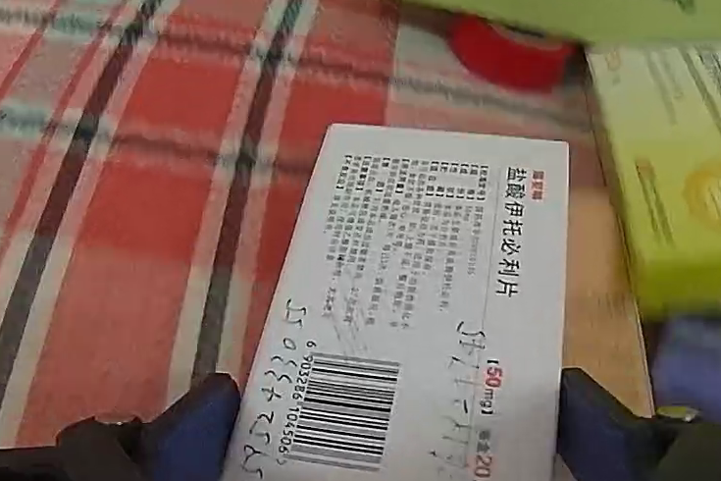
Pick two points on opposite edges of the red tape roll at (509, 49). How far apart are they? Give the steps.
Physical span ≈ 4.7 cm
Opposite edges: (447, 40), (565, 74)
Apparent span = √((565 − 447)² + (74 − 40)²) = 123 px
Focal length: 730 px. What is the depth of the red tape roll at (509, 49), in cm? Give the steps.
Depth = focal length × physical span ÷ apparent span = 730 × 4.7 ÷ 123 = 27.9 cm
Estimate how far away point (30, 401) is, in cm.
15.2
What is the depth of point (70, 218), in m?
0.19
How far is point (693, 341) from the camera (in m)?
0.18
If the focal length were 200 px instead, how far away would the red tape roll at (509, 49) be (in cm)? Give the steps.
Depth = focal length × physical span ÷ apparent span = 200 × 4.7 ÷ 123 = 7.6 cm
